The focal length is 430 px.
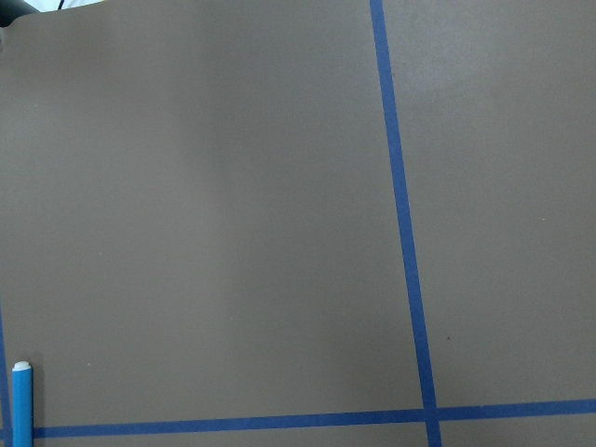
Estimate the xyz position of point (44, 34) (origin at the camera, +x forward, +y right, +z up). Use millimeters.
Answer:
(422, -251, 185)

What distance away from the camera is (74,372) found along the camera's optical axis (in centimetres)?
40.0

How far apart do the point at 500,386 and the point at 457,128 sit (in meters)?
0.200

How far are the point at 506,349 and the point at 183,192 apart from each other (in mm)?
293

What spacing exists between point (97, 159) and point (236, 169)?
139 mm

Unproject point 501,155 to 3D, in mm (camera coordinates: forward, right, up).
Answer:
(330, 157, 51)

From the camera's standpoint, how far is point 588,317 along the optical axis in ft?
1.027

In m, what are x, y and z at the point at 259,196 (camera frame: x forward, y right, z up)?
(0.370, -0.033, 0.022)

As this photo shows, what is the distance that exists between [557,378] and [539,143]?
17.5cm

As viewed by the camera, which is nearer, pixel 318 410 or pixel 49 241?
pixel 318 410

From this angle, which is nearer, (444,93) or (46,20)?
(444,93)

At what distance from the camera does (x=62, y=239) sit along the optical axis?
409 mm

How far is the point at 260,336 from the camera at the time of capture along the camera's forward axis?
0.364m

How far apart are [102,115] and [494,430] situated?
429mm

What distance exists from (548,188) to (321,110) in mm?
186

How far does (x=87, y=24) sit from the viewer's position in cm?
41.3

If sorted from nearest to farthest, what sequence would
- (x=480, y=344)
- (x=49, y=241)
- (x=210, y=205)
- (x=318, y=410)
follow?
1. (x=480, y=344)
2. (x=318, y=410)
3. (x=210, y=205)
4. (x=49, y=241)

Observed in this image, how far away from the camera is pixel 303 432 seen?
35.3 centimetres

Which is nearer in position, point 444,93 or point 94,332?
point 444,93

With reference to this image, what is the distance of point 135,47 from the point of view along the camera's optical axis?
401 mm

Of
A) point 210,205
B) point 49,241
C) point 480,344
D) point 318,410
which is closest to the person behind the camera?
point 480,344

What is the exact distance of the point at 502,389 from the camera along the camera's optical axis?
0.323 metres

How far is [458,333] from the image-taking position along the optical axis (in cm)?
33.1
